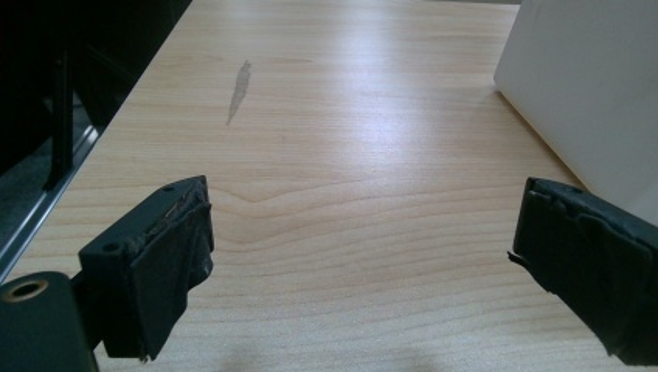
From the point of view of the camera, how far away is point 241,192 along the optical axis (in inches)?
6.76

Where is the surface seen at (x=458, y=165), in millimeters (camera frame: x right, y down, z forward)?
(77, -13, 199)

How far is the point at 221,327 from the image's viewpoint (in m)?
0.122

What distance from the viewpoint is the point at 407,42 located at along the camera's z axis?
333 millimetres

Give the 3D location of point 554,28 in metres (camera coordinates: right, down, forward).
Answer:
(0.137, -0.096, 0.203)

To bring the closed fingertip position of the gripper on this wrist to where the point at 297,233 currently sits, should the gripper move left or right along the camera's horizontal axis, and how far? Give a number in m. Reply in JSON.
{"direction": "left", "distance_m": 0.024}

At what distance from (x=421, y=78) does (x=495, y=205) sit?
0.142m

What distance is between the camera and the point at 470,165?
0.200m

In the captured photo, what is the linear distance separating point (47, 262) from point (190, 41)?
23.3 centimetres

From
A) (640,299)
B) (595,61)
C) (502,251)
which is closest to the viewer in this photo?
(640,299)

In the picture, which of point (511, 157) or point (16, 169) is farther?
point (16, 169)

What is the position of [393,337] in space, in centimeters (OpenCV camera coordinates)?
(2.4, 5.6, 12.4)

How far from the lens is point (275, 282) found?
0.137 m

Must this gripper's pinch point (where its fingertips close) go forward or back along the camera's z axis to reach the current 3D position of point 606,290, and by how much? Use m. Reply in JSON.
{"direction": "back", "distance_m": 0.044}

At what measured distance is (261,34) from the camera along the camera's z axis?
323mm

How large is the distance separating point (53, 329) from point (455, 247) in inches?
5.72

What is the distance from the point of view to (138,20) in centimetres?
108.1

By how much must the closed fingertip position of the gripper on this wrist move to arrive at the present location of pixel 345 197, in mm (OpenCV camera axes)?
(-1, -2, 60)

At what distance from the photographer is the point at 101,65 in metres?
1.121

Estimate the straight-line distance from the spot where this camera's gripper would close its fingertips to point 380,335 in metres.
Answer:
0.050

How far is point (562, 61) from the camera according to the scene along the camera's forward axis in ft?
0.649

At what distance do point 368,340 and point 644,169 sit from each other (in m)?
0.149

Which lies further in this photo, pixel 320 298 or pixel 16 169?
pixel 16 169

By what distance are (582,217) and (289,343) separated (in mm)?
97

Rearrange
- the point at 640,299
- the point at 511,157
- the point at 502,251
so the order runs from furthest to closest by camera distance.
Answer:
the point at 511,157, the point at 502,251, the point at 640,299

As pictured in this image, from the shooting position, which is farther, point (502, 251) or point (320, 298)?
point (502, 251)

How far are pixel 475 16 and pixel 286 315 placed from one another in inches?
16.81
